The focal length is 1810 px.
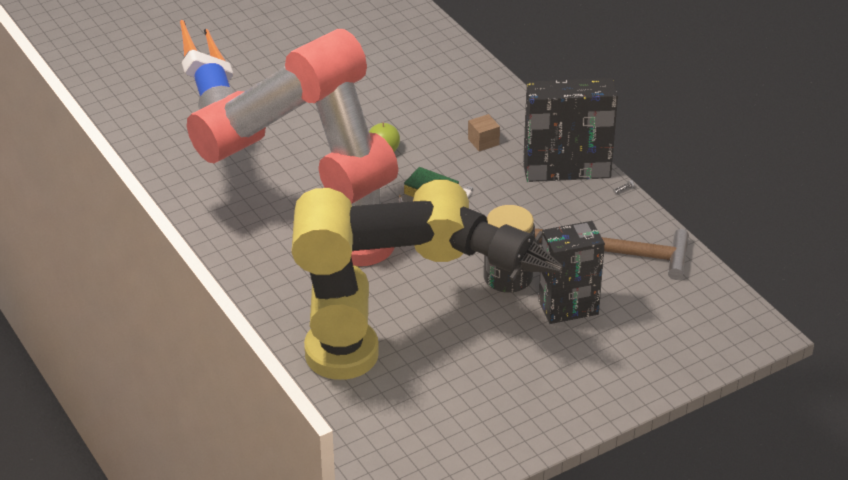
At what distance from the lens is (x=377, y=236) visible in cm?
291.5

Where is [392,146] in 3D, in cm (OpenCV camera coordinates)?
(-6.0, -17.8, 345.6)

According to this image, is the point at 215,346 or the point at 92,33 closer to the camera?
the point at 215,346

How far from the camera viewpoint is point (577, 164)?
3.404 metres

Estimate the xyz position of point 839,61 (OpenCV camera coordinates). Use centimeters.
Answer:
(115.6, -49.7, 503.7)

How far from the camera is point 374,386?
3.011 meters

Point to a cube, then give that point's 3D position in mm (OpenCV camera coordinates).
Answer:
(483, 132), at (114, -206, 3470)

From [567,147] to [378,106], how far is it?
0.437m

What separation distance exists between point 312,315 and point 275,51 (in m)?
0.971

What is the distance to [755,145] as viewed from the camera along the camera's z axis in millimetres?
4747

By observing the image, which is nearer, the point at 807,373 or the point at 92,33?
the point at 92,33

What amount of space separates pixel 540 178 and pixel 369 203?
398mm

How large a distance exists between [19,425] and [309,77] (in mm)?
1346

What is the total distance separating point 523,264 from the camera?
295.4 centimetres

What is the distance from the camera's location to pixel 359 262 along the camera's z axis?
323.0 cm

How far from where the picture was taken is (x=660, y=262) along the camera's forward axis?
324.8 cm

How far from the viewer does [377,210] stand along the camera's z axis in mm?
2926

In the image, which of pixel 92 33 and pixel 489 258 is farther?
pixel 92 33
